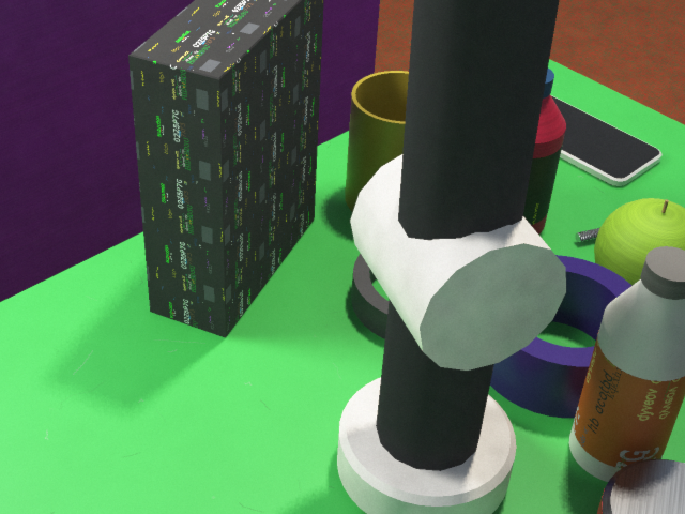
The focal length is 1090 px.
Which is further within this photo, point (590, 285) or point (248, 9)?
point (590, 285)

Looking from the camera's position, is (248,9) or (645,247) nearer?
(248,9)

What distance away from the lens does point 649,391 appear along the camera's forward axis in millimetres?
627

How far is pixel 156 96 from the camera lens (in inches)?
25.78

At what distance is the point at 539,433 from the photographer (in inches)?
27.92

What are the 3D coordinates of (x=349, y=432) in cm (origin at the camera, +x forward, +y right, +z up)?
(65.5, 0.4, -10.5)

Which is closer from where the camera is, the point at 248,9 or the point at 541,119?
the point at 248,9

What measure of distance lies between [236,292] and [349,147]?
0.560ft

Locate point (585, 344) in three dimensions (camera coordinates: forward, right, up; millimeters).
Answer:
(775, 172, -62)

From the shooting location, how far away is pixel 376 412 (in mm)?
668

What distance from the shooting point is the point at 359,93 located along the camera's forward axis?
0.850 meters

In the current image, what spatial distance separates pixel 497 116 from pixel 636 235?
0.321m

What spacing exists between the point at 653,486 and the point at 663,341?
9.0 cm

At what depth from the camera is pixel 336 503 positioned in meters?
0.657

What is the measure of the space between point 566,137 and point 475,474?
420mm

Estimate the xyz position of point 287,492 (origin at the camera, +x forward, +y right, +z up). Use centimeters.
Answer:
(66.2, -3.3, -14.3)

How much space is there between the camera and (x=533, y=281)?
539 millimetres

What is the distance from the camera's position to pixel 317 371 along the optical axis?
74.1cm

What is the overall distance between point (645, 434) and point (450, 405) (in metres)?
0.133

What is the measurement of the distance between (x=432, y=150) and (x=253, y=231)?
0.272 m

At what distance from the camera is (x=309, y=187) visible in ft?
2.740
